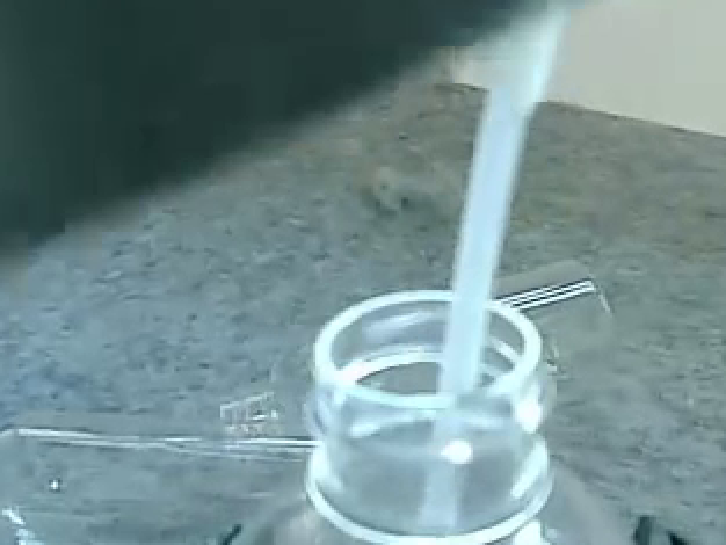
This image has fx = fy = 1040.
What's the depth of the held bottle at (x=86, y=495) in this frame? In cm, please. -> Around 29.1 centimeters
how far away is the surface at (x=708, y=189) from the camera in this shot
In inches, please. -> Around 16.6 inches
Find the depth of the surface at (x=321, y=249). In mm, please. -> Around 395 millimeters
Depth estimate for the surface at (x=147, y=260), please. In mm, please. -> Around 393 millimeters
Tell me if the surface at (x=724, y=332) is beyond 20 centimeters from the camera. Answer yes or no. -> Yes
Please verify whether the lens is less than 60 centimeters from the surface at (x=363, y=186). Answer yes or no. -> Yes
